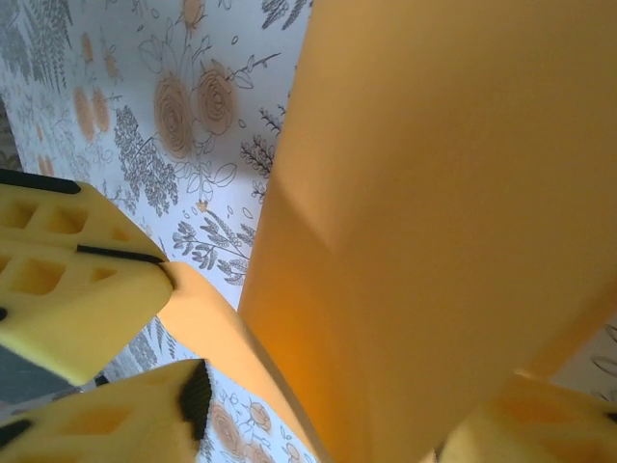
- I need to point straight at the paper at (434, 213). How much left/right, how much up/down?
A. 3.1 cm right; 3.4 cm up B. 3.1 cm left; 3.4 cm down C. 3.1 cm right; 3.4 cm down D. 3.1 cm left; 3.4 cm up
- A. 3.1 cm right; 3.4 cm up
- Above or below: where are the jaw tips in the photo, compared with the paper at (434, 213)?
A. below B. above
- A. below
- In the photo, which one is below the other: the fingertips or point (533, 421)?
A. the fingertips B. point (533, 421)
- B. point (533, 421)
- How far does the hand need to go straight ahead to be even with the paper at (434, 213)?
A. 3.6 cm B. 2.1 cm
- B. 2.1 cm
